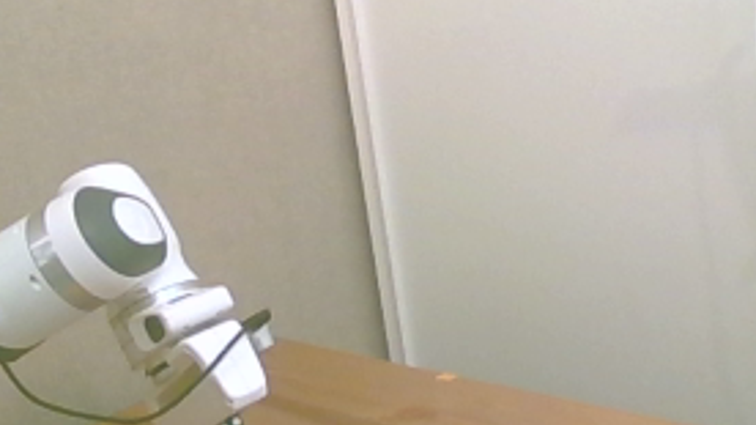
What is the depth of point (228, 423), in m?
0.93
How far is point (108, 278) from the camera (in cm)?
86.0
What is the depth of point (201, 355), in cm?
87.8
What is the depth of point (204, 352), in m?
0.88
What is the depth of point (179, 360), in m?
0.92
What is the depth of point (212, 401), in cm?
90.3
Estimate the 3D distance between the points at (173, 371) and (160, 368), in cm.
1.3
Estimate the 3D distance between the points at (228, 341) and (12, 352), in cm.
17.7
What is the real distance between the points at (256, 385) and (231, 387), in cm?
2.1
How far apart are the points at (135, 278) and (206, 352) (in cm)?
8.3
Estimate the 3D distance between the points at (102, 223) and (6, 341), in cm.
12.9
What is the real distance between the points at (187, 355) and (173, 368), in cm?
4.5
